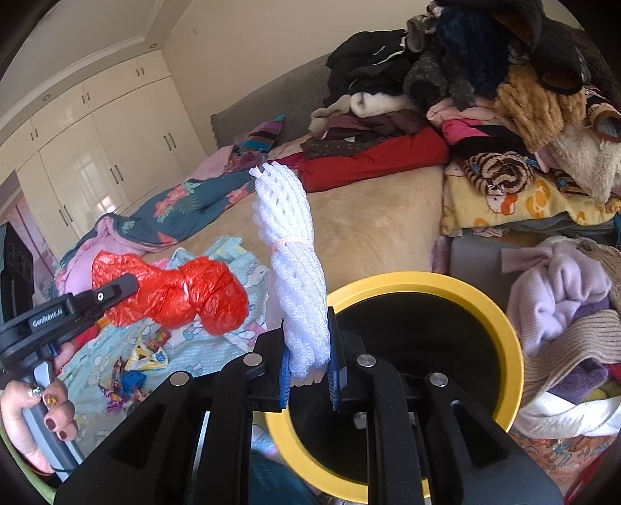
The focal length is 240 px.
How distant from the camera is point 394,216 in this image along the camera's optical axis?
50.8 centimetres

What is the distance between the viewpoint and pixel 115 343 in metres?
0.44

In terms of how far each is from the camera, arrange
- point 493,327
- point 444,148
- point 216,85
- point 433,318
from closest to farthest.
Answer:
point 493,327, point 433,318, point 444,148, point 216,85

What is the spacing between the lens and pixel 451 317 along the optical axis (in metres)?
0.25

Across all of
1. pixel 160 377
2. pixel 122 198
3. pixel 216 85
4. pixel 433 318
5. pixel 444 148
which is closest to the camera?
pixel 433 318

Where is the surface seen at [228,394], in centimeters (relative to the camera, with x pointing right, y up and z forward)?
(-2.5, -4.3, 6.1)

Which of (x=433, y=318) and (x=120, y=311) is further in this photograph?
(x=433, y=318)

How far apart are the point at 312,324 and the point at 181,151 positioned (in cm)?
328.2

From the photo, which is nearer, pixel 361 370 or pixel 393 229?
pixel 361 370

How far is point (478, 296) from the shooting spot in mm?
222

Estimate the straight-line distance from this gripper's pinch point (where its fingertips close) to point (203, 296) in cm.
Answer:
10.8

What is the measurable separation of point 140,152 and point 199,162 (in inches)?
33.46

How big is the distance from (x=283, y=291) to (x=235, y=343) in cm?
26.8

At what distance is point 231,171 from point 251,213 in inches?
21.86

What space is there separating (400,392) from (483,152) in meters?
0.68

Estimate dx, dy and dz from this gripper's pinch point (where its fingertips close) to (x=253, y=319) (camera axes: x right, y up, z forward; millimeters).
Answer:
(-87, -63, 221)

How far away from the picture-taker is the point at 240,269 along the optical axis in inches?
18.79

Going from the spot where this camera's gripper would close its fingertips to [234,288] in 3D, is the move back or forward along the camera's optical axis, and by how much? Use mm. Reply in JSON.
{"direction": "forward", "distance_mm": 71}

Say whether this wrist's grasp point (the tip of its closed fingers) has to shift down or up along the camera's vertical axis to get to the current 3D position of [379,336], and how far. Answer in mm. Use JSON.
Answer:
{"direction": "down", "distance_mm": 68}

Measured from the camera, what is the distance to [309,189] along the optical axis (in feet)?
2.56

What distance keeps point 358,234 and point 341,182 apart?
1.022 ft

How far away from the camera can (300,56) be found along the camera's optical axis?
51.10 inches

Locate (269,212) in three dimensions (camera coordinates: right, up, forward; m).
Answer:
(-0.018, 0.020, 0.109)

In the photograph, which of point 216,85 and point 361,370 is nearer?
point 361,370

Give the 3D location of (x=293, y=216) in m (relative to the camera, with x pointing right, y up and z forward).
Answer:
(-0.007, 0.018, 0.111)

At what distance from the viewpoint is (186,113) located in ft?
8.10

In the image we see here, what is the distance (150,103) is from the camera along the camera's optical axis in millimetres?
2063
